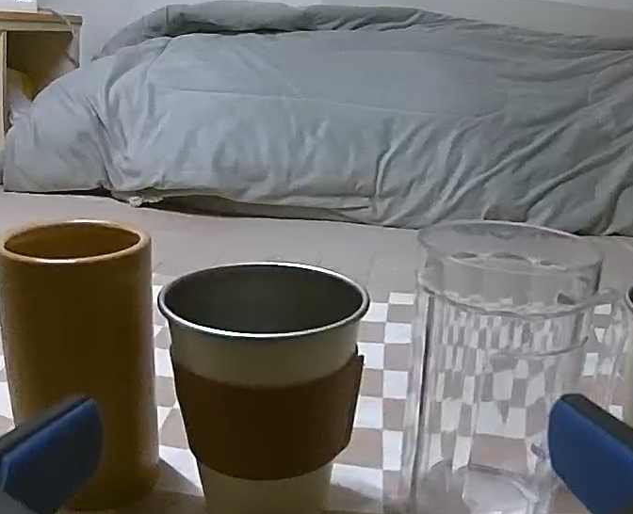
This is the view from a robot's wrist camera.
Q1. How long would a straight line from pixel (89, 425) to pixel (333, 139) be?
1: 1.065m
2: 1.927m
A1. 1

Q2. Distance, pixel (541, 141) to pixel (190, 353)?
1: 1.702m
2: 1.041m
A2. 2

Q3. Distance of pixel (325, 113) relative to pixel (618, 56)?
1: 0.942m
2: 0.645m
3: 1.376m
A3. 2

Q4. Next: pixel (325, 113) or pixel (190, 353), which is closer to the camera?
1: pixel (325, 113)
2: pixel (190, 353)
A4. 2

Q5. Which is closer to the camera if you compare pixel (542, 387) and pixel (541, 141)?
1: pixel (542, 387)
2: pixel (541, 141)
A5. 1

Q6. Pixel (89, 425) and pixel (618, 56): how much farther off is the second one?
1: 2.698m
2: 1.792m
3: 1.190m
A6. 3

Q7. Could you check if pixel (333, 139) is closer to the camera than 2m?
1: Yes
2: No
A7. 1

